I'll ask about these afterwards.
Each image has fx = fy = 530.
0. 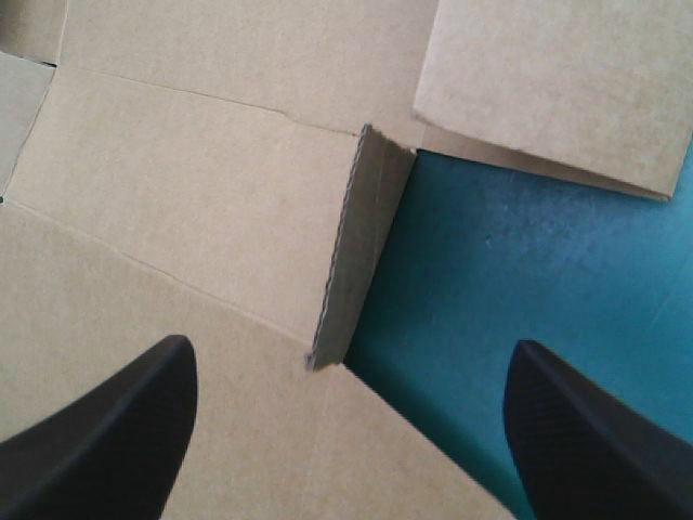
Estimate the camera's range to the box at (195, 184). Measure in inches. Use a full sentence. The box at (195, 184) is at a depth of 12.1 inches.
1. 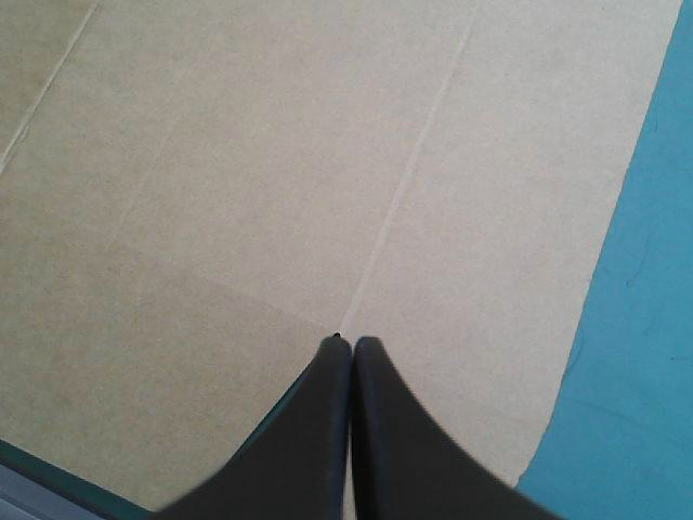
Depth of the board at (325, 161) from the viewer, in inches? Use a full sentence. By my estimate, the board at (325, 161) is 10.6 inches from the camera.
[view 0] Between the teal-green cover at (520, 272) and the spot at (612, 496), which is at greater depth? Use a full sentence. Out of the teal-green cover at (520, 272) and the spot at (612, 496), the one further from the camera is the teal-green cover at (520, 272).
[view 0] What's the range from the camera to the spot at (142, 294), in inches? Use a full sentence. The camera sees the spot at (142, 294) at a depth of 12.7 inches.
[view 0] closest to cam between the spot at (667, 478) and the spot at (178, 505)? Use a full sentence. Comparing the spot at (667, 478) and the spot at (178, 505), the smaller distance from the camera belongs to the spot at (667, 478).
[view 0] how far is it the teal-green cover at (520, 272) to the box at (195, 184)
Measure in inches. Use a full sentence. The distance separating the teal-green cover at (520, 272) and the box at (195, 184) is roughly 7.3 inches.
